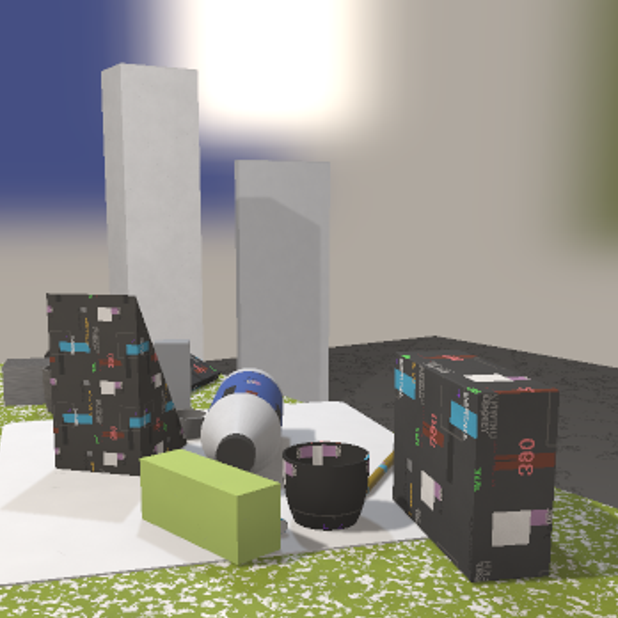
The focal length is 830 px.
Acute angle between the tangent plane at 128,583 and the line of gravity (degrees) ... 90°
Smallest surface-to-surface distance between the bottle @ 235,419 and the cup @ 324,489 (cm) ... 3 cm
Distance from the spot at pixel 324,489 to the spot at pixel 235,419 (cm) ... 12 cm
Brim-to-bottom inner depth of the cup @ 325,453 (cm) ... 5 cm
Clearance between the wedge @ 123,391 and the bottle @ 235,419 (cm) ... 3 cm
